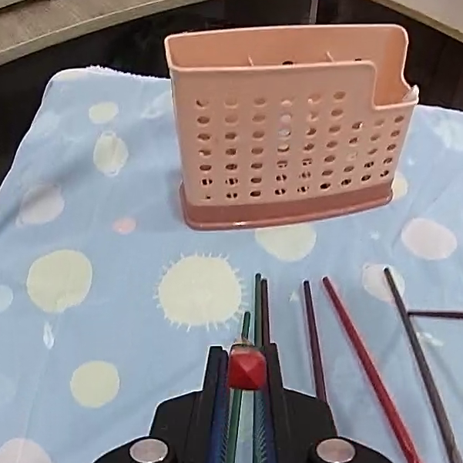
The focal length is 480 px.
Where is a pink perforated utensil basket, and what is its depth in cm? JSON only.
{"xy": [294, 119], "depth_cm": 32.2}
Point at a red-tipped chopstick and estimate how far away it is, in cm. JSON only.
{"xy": [346, 321], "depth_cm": 32.5}
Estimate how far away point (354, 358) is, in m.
0.307
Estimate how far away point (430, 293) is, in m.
0.342
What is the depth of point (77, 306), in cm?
32.7
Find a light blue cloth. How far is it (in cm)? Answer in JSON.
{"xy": [85, 293], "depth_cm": 33.4}
